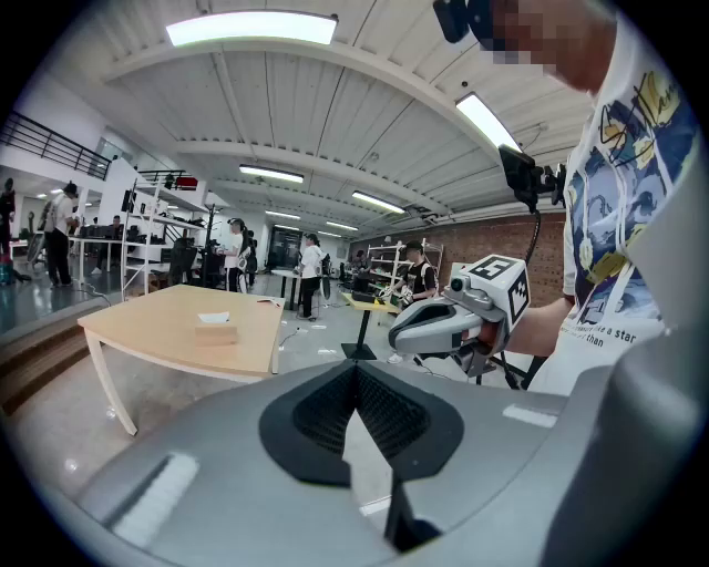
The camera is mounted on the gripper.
### pixel x=493, y=223 vs the box at x=216, y=330, which is further away
pixel x=493, y=223

### pixel x=380, y=210 vs pixel x=430, y=281, which is further away
pixel x=380, y=210

### pixel x=324, y=184 vs pixel x=250, y=360, which is further away
pixel x=324, y=184

### pixel x=383, y=233 vs pixel x=461, y=278, which is further away
pixel x=383, y=233

### how far apart the box at x=216, y=330 and pixel x=493, y=223
(Unit: m)
3.97 meters

